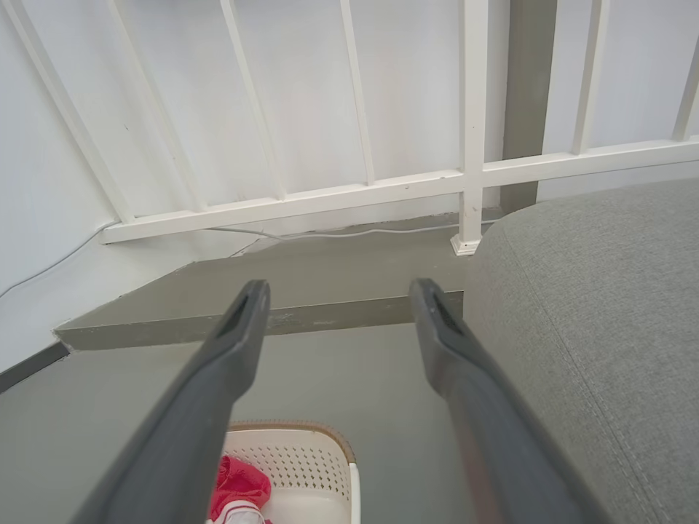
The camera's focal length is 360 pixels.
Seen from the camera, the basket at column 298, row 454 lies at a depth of 0.462 meters.
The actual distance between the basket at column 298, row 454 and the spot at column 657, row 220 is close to 0.470 meters.
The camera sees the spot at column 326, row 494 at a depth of 0.480 meters.
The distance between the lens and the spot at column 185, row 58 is 0.806 meters.
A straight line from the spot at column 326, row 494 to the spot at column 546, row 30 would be 0.946 meters long.
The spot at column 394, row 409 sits 0.593 meters from the camera.
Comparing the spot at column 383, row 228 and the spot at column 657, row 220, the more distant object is the spot at column 383, row 228.
